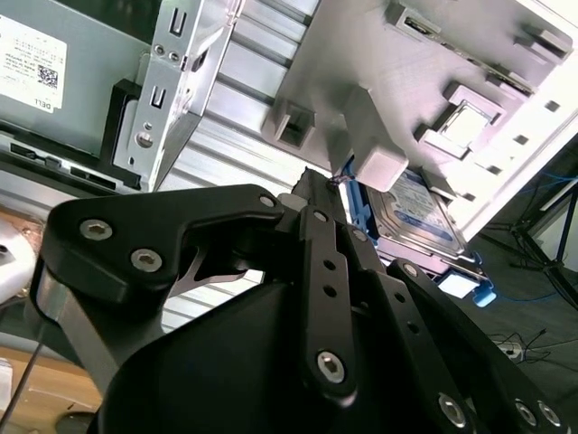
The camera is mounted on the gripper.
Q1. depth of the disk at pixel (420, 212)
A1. approximately 30 cm

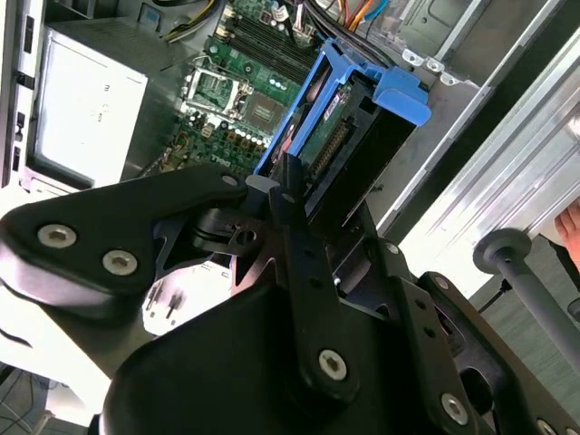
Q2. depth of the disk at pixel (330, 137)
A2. approximately 13 cm

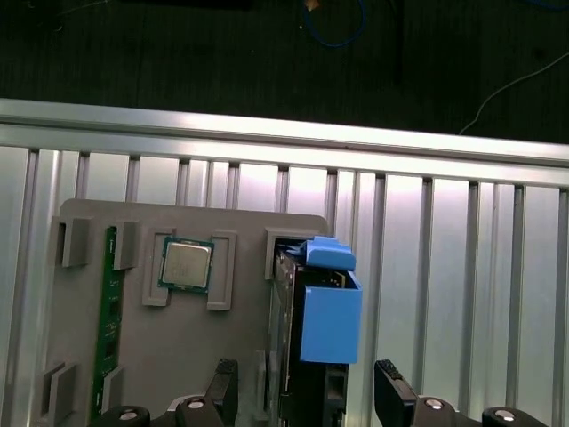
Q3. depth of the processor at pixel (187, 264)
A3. approximately 26 cm

